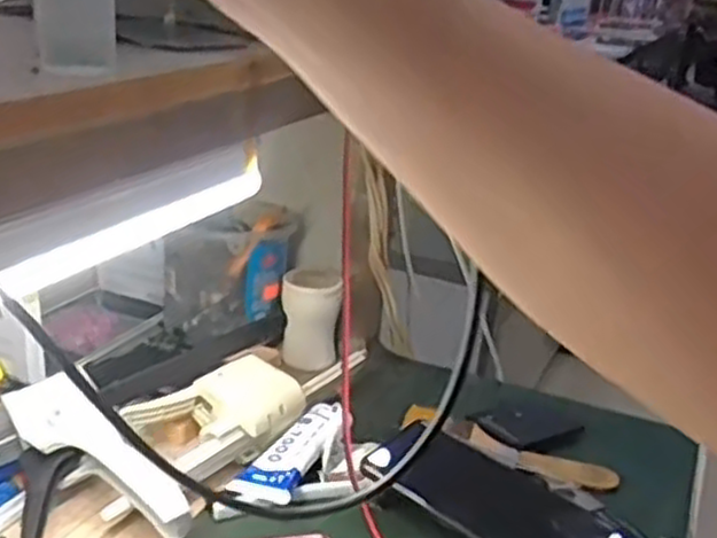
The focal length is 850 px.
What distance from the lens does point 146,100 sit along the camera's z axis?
16.18 inches

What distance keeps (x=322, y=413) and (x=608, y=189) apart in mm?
418

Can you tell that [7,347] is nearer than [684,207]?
No

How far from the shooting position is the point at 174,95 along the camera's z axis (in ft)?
1.388

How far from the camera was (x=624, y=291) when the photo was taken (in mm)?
257

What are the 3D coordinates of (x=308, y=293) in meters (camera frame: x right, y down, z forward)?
(-0.045, 0.022, 0.743)

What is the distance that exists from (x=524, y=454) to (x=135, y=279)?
1.419 feet

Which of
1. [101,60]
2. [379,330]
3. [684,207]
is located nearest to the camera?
[684,207]

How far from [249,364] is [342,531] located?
6.44 inches

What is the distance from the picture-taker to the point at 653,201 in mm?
254

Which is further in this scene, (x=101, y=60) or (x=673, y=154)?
(x=101, y=60)

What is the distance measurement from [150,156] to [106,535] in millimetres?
256

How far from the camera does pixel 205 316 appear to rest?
2.458ft

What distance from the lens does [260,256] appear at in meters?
0.736

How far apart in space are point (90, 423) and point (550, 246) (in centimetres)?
39.1

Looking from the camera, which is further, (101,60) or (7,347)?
(7,347)

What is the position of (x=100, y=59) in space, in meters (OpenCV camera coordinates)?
(-0.123, -0.099, 0.404)

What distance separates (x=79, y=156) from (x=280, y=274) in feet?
1.235

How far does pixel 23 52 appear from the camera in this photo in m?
0.387

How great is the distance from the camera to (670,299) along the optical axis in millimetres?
252

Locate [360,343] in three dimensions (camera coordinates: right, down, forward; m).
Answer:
(0.001, 0.070, 0.787)

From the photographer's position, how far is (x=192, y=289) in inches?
29.26

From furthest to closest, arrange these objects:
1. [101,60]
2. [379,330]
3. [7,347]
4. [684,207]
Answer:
[379,330]
[7,347]
[101,60]
[684,207]
